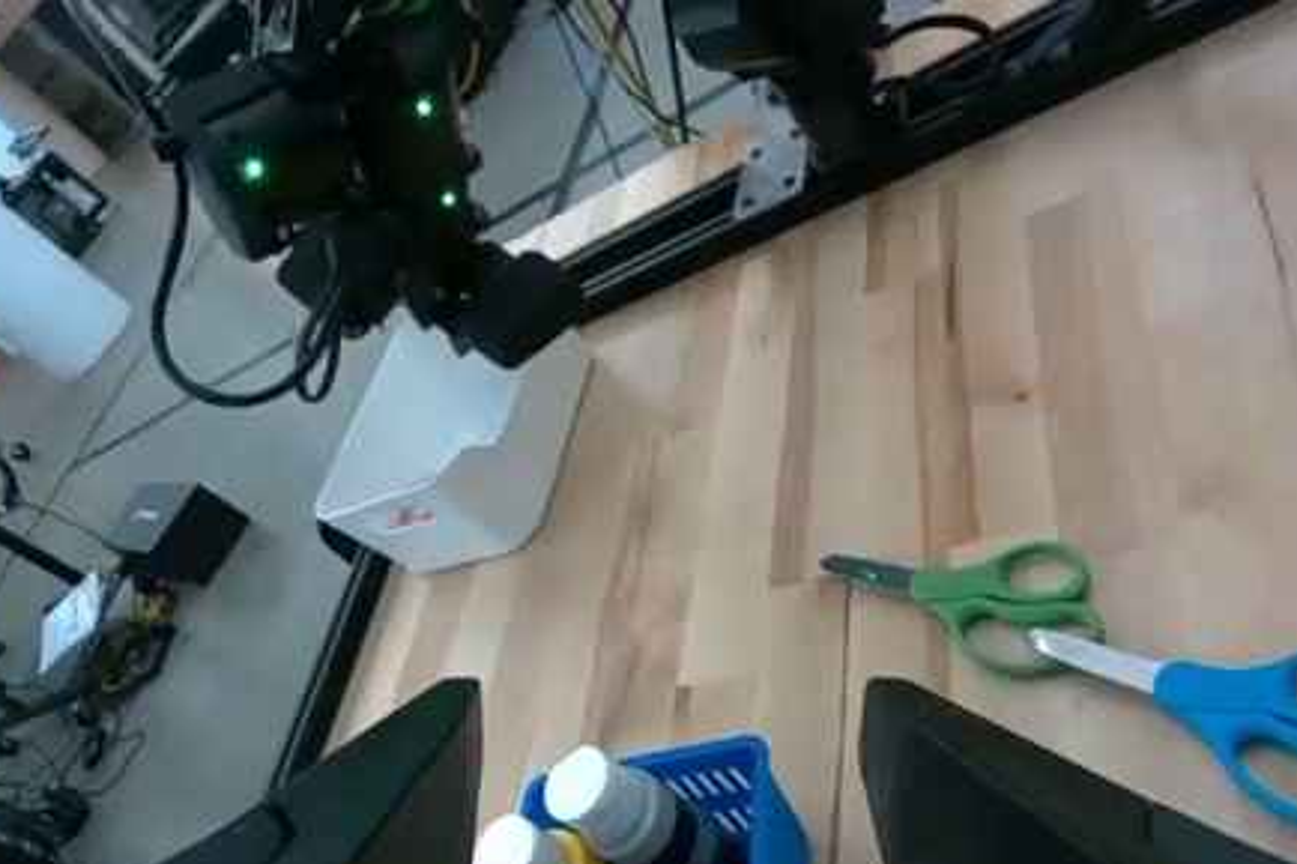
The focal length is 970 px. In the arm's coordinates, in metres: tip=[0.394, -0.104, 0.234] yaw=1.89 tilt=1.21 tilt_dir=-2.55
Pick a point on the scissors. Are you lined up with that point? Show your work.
Scissors: at (1241, 707)
Where the gripper would land if it went straight down: below the picture
Gap right in the picture ≈ 0.063 m
Gap up in the picture ≈ 0.109 m
Picture right, in the arm's axes = (cos(yaw), sin(yaw)) = (cos(1.89), sin(1.89)) = (-0.314, 0.949)
Picture up, in the arm's axes = (-sin(yaw), cos(yaw)) = (-0.949, -0.314)
Move = gap right × picture right + gap up × picture up = 0.063 × (-0.314, 0.949) + 0.109 × (-0.949, -0.314) = (-0.123, 0.026) m
New position = tip + move = (0.394, -0.104) + (-0.123, 0.026) = (0.271, -0.078) m
Distance to move = √((-0.123)² + 0.026²) = 0.126 m
Lined up (within 0.02 m)? 0.126 ≥ 0.02, so no
